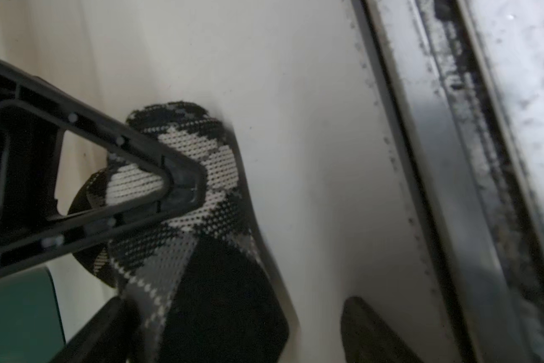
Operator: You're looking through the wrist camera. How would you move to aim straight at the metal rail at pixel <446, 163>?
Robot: Right: 5.6 cm; up: 5.2 cm
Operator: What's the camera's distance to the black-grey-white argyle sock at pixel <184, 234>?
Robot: 9.6 cm
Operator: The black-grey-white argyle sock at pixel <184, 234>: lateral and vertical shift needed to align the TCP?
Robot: Left: 1.8 cm; up: 2.1 cm
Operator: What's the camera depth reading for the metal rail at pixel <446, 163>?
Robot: 7.5 cm
